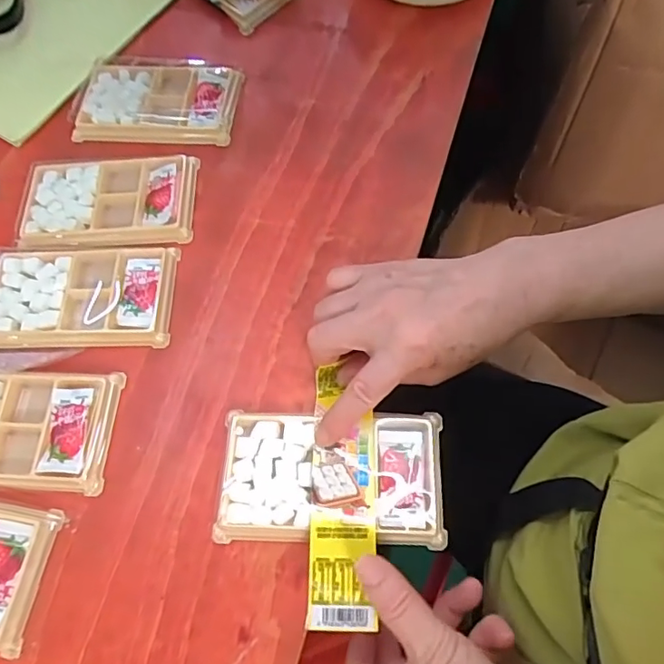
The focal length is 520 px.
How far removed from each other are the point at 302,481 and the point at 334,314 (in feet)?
0.342

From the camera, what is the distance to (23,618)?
0.307 m

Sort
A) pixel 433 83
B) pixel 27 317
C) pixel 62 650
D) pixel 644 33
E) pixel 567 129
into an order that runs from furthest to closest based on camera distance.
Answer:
pixel 567 129, pixel 644 33, pixel 433 83, pixel 27 317, pixel 62 650

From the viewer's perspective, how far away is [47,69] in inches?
20.00

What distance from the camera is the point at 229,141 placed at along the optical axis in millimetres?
438

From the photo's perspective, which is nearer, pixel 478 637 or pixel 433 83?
pixel 478 637

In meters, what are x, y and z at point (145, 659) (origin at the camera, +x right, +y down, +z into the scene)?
(-0.106, 0.187, 0.298)

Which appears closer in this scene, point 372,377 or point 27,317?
point 372,377

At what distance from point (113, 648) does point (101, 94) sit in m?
0.424

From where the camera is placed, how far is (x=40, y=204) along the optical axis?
1.355ft

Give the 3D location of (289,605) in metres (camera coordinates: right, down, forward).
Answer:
(-0.025, 0.159, 0.304)

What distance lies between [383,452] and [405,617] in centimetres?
9.4

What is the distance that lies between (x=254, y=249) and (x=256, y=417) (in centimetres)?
13.1

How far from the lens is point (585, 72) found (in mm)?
579

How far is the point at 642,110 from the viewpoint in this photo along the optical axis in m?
0.602

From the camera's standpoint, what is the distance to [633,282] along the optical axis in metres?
0.314

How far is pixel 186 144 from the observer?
43.9 centimetres

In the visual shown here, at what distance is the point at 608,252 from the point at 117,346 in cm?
33.0

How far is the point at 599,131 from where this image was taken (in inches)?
24.85

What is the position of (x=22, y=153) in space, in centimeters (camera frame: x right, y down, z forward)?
(-27.1, -15.6, 45.8)

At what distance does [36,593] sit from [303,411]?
0.193 meters

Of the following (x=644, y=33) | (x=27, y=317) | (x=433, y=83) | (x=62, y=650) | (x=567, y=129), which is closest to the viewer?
(x=62, y=650)

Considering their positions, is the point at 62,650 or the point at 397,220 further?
the point at 397,220
